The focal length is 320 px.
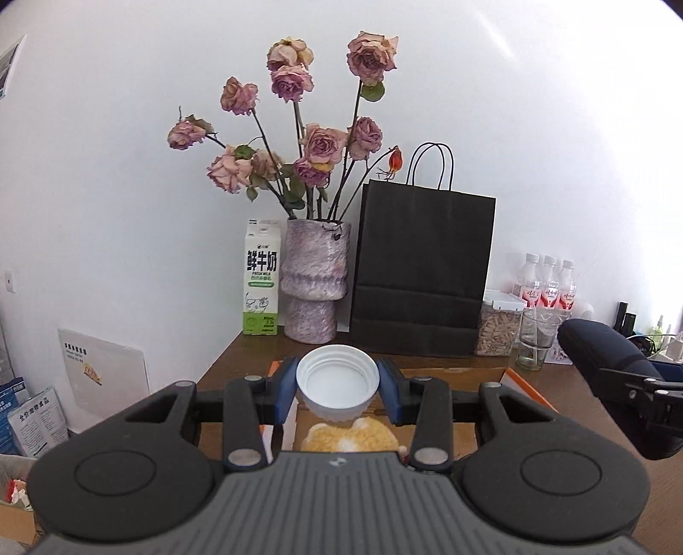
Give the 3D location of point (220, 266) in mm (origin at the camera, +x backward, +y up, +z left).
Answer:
(-714, 46, 278)

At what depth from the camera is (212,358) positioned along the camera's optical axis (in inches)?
30.22

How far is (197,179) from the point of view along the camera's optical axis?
67.3 centimetres

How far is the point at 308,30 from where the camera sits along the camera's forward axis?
1.901 ft

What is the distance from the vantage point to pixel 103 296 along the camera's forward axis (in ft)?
2.464

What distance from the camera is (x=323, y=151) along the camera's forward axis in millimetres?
456

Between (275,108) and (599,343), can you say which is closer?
(599,343)

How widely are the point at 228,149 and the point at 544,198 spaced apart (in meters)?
0.702

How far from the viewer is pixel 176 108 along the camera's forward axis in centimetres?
63.3

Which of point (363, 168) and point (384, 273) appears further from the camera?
point (363, 168)

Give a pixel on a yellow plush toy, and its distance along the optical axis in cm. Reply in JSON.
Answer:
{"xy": [350, 436], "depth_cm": 27.8}

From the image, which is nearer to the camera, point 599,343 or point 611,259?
point 599,343

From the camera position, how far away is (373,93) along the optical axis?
1.295ft

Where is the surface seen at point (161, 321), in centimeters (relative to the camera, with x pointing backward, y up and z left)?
(-75.5, -9.6, 47.4)

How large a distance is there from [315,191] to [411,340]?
0.337 metres

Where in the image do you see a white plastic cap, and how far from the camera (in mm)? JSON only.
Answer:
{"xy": [337, 384], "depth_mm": 129}

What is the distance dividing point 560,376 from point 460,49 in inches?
30.49

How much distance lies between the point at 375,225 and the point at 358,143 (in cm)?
16.0

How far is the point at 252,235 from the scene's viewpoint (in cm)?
59.9

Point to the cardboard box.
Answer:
(523,387)
